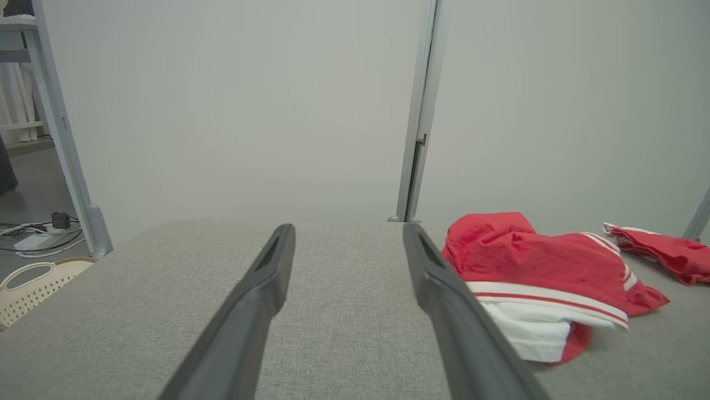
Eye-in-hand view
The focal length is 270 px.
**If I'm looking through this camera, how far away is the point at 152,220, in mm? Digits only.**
836

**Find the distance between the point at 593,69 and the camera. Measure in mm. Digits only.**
722

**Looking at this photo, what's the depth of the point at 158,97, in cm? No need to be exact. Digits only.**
70

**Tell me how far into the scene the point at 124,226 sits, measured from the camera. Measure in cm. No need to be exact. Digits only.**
84

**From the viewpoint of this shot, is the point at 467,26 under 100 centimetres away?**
Yes.

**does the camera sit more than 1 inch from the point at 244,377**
Yes.

